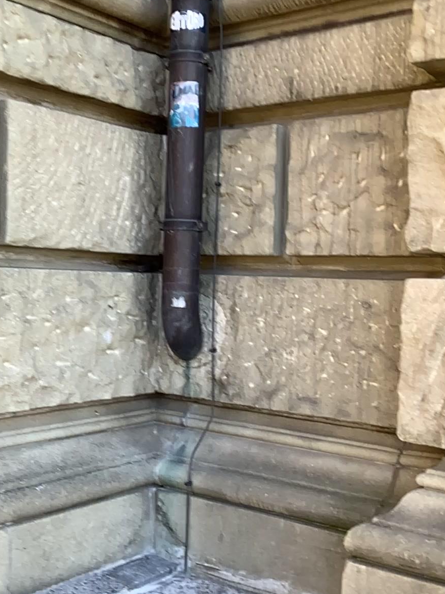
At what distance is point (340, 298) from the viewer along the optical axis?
8.31ft

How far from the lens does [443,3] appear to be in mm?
2103

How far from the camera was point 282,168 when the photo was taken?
2.67m

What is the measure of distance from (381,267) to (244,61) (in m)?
0.89

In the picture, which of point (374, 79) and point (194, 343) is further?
point (194, 343)

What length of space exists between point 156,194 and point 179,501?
109 cm

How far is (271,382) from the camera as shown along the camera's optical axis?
106 inches

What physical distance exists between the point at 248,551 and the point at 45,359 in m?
0.89

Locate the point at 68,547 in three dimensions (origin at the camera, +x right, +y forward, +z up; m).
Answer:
(-0.48, 2.54, -0.77)

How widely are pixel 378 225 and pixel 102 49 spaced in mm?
1117

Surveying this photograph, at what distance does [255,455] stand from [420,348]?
0.81m

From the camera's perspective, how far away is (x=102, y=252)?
9.06ft

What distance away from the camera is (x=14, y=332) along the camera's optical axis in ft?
8.08

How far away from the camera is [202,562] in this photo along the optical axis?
2732mm

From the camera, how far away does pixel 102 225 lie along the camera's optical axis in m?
2.75

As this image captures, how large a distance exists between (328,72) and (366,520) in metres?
1.38

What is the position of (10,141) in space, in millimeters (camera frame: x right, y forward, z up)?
(-634, 2439, 467)

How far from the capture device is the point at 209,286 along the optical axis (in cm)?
284

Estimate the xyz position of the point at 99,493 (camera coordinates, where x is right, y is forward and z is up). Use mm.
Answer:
(-396, 2634, -631)
